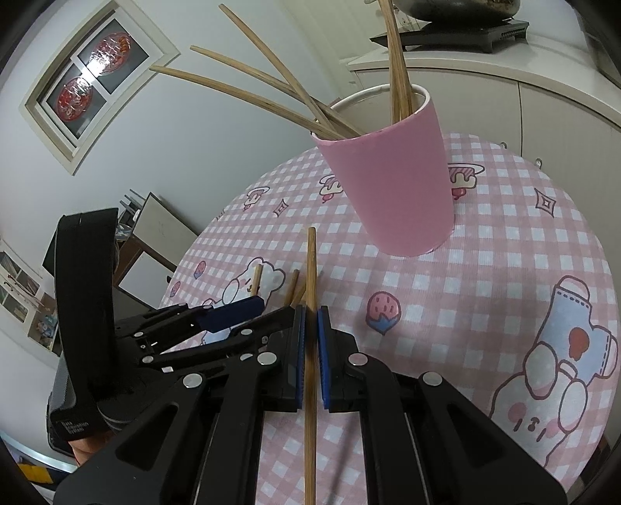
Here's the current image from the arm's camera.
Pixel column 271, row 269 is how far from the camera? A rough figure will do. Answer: 10 inches
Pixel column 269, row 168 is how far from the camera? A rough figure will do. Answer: 61 inches
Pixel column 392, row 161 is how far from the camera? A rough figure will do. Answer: 4 inches
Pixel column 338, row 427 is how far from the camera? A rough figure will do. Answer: 5 inches
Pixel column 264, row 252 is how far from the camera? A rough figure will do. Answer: 11 inches
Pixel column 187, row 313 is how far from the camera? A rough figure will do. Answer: 6 inches
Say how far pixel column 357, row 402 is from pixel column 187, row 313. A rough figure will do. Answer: 6 inches
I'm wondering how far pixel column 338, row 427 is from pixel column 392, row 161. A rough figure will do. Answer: 6 inches
